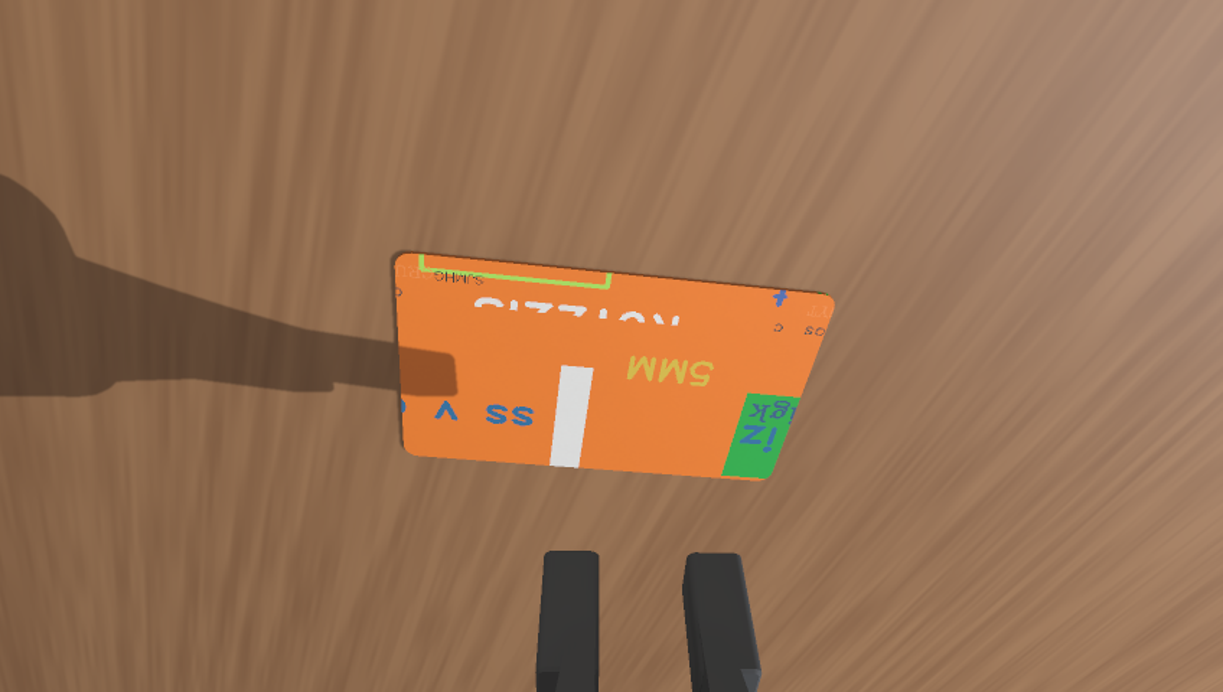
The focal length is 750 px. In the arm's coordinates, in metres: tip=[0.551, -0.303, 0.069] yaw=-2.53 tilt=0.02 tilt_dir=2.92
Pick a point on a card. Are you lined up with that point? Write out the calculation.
Card: pixel (600, 366)
Where the gripper would land: (630, 408)
Error right in the image ≈ -0.007 m
Error up in the image ≈ 0.012 m
Image right, in the arm's axes = (cos(yaw), sin(yaw)) = (cos(-2.53), sin(-2.53)) = (-0.819, -0.574)
Image up, in the arm's axes = (-sin(yaw), cos(yaw)) = (0.574, -0.819)
Move = error right · image right + error up · image up = -0.007 · (-0.819, -0.574) + 0.012 · (0.574, -0.819) = (0.013, -0.006) m
Target = tip + move = (0.551, -0.303) + (0.013, -0.006) = (0.564, -0.309) m
Length of the move = √(0.013² + (-0.006)²) = 0.014 m
Lined up (within 0.02 m)? 0.014 < 0.02, so yes
